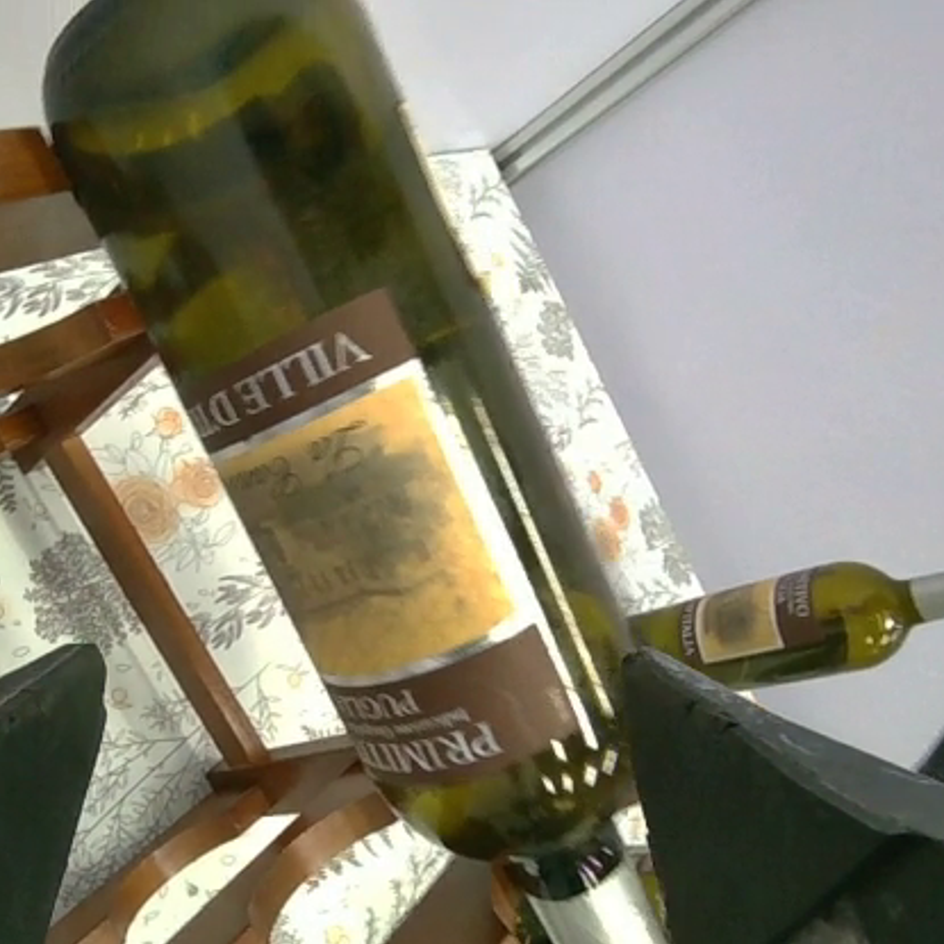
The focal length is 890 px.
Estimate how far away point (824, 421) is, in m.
0.754
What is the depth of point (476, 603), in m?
0.182
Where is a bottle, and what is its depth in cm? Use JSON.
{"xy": [235, 146], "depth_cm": 16.6}
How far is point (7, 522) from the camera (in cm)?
42.7
